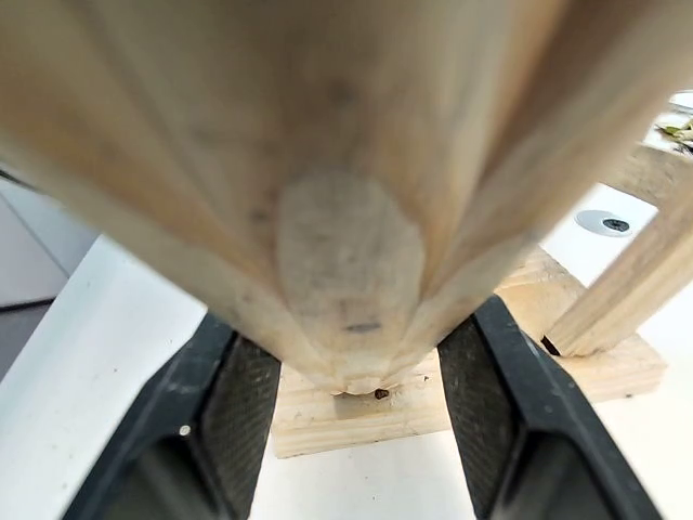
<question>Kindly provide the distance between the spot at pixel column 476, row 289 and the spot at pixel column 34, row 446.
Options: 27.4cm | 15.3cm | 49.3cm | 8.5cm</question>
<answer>27.4cm</answer>
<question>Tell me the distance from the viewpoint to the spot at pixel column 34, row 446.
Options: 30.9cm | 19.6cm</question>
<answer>19.6cm</answer>
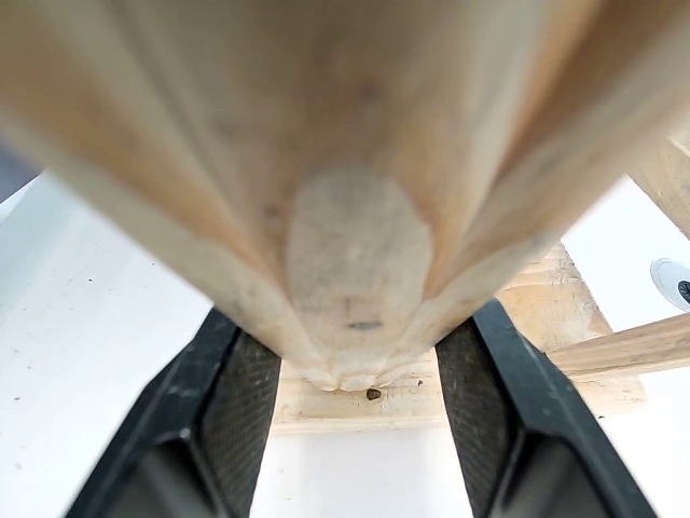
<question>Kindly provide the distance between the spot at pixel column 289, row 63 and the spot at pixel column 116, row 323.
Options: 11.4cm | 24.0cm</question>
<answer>24.0cm</answer>
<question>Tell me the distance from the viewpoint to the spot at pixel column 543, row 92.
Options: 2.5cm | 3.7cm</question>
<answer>3.7cm</answer>
